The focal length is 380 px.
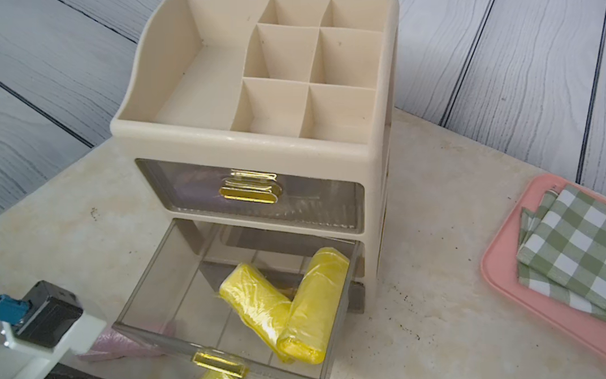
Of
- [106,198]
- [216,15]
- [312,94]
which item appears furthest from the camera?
[106,198]

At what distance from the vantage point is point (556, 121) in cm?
51.3

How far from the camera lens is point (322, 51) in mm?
324

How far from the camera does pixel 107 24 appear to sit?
2.344 ft

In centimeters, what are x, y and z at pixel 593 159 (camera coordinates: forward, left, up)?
(50.0, -43.1, 4.2)

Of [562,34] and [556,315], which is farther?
[562,34]

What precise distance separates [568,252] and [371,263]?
275 mm

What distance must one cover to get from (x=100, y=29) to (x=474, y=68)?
24.06 inches

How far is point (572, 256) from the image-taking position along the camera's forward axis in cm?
42.5

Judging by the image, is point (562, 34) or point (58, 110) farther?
point (58, 110)

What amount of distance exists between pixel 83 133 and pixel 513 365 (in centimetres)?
74.6

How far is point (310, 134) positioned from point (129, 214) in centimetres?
39.2

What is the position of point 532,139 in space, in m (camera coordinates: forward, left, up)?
(0.552, -0.364, 0.074)

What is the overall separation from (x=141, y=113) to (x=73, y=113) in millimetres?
459

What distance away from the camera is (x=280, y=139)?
0.285 m

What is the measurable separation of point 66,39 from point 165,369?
51.0 cm

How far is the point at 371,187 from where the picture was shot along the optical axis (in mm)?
287

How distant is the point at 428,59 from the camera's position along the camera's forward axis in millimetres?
612

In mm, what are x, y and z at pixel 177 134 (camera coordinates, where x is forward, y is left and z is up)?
(309, 90, 37)

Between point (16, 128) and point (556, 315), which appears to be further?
point (16, 128)

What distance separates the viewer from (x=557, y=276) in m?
0.412

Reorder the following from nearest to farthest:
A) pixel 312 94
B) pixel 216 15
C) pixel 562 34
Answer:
1. pixel 312 94
2. pixel 216 15
3. pixel 562 34

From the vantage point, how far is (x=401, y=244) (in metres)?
0.493
